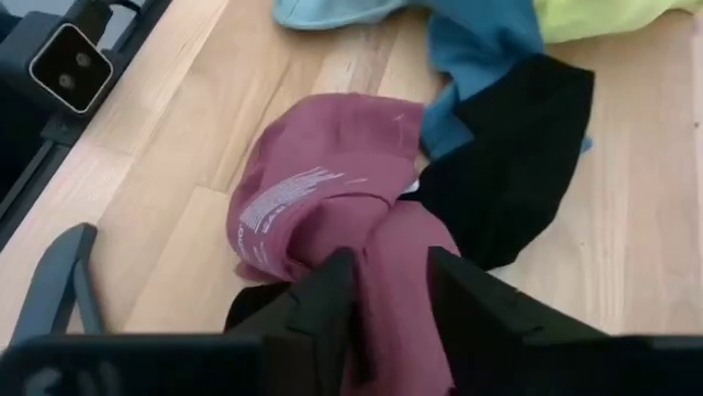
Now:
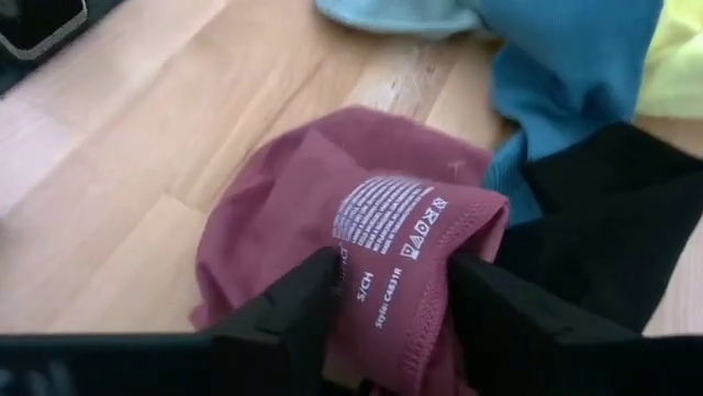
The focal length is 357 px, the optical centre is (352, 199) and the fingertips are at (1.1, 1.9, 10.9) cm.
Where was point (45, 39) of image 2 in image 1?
[93, 98]
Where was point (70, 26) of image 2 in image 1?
[105, 84]
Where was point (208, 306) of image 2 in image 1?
[245, 262]
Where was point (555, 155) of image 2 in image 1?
[480, 92]
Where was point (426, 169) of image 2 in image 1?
[378, 127]
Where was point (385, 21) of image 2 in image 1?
[332, 18]
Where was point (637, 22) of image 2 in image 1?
out of view
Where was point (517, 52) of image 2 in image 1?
[442, 17]
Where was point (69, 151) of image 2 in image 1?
[127, 171]
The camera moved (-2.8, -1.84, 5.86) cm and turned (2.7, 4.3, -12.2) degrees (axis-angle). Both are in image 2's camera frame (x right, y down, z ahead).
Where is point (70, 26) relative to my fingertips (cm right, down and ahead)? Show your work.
In image 1: (105, 84)
Lens distortion: small
Corrected for the turn = (105, 84) rotated by (-2.7, -4.3, 12.2) degrees = (98, 43)
Disparity in x = 98 − 70 = 28 px
Pixels from centre = 98 − 352 = -254 px
Depth = (focal length × move right − pixels from centre × move ahead) / disparity = (357 × (-2.8) − (-254) × 5.86) / 28 = (-999.6 − (-1488.44)) / 28 = 488.84 / 28 = 17.5 cm
Right of the camera ≈ -14.0 cm
Down from the camera ≈ -8.6 cm
From the fingertips = (right, down, depth) − fingertips = (-14.0, -8.6, 17.5) − (1.1, 1.9, 10.9) = (-15.1, -10.5, 6.6) cm
Between the fingers? no
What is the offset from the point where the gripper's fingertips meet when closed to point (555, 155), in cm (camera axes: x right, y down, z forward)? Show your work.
In image 1: (480, 92)
Lens distortion: small
Corrected for the turn = (480, 92) rotated by (-2.7, -4.3, 12.2) degrees = (467, 138)
Disparity in x = 467 − 555 = -88 px
Pixels from centre = 467 − 352 = 115 px
Depth = (focal length × move right − pixels from centre × move ahead) / disparity = (357 × (-2.8) − 115 × 5.86) / (-88) = (-999.6 − 673.9) / (-88) = -1673.5 / (-88) = 19.0 cm
Right of the camera = (x − centre x) × depth / focal length = (555 − 352) × 19.0 / 357 = 10.8 cm
Down from the camera = (y − centre y) × depth / focal length = (155 − 199) × 19.0 / 357 = -2.3 cm
From the fingertips = (right, down, depth) − fingertips = (10.8, -2.3, 19.0) − (1.1, 1.9, 10.9) = (9.7, -4.2, 8.1) cm
Between the fingers? no
